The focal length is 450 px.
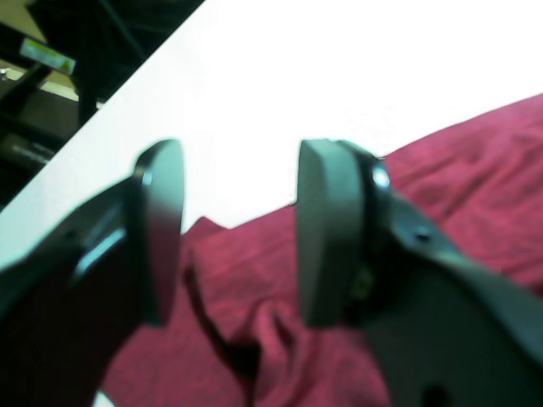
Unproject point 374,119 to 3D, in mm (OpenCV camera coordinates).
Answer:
(67, -55, 299)

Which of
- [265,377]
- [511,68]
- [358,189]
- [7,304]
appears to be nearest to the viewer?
[7,304]

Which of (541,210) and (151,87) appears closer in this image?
(541,210)

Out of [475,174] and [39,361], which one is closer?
[39,361]

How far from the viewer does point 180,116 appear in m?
0.33

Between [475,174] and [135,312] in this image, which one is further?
[475,174]

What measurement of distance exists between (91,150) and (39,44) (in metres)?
0.27

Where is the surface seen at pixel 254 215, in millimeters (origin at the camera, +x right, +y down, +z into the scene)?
(-11, 7, 268)

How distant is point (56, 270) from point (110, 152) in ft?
0.88

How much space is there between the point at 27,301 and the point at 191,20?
399 mm

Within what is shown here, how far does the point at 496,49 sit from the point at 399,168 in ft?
0.43

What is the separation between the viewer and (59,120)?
0.99 metres

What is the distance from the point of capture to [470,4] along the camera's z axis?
357 mm

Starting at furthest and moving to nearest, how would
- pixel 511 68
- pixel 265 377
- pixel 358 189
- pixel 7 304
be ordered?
pixel 511 68, pixel 265 377, pixel 358 189, pixel 7 304

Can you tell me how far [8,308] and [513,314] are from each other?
71mm

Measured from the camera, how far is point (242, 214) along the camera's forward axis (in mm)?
271

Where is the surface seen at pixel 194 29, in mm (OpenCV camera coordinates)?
(-71, -160, 404)

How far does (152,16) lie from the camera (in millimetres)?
906

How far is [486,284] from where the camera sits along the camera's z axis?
0.07 metres

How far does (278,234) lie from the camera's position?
258 millimetres

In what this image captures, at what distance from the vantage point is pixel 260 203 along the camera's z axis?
0.27m

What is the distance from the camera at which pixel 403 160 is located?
0.28 meters
